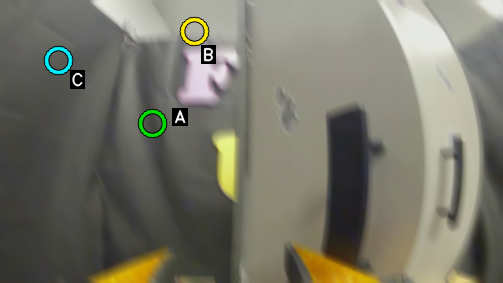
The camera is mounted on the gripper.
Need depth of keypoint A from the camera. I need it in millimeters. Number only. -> 956
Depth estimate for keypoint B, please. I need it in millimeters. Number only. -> 2743
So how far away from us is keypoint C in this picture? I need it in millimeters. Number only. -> 574
